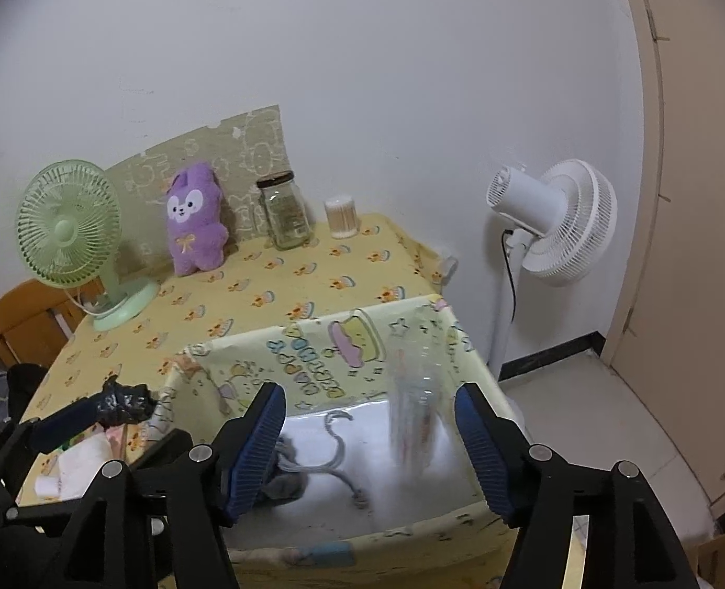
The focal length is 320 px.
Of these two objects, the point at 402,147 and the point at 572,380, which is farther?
the point at 572,380

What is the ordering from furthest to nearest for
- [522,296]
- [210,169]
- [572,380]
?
[572,380] → [522,296] → [210,169]

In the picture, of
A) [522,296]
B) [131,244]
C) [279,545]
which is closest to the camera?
[279,545]

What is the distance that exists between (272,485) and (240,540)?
0.172 feet

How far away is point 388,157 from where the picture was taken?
0.644 meters

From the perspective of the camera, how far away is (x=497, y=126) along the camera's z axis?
630 mm

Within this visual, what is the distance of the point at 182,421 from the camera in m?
0.173

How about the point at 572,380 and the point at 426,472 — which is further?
the point at 572,380

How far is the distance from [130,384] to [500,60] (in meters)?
0.921

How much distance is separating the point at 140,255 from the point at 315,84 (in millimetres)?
561

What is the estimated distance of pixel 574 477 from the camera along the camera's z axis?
0.061 metres

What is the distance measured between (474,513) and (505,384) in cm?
116.0

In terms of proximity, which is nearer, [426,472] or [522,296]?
[426,472]

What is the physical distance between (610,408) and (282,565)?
1.275 metres

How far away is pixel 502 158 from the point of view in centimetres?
67.2

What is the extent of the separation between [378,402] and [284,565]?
0.559 ft

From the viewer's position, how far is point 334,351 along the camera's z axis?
22.2 cm

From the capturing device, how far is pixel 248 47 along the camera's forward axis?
1.566 feet

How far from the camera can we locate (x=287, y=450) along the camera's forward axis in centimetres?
22.2

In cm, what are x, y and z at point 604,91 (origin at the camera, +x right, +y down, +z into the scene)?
(66.9, -57.8, 57.4)

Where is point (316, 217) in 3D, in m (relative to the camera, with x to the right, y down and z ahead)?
(-0.101, -0.168, 0.688)

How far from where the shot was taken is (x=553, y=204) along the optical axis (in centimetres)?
54.0

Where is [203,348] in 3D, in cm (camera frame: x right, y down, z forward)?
(-11.3, 3.7, 20.8)
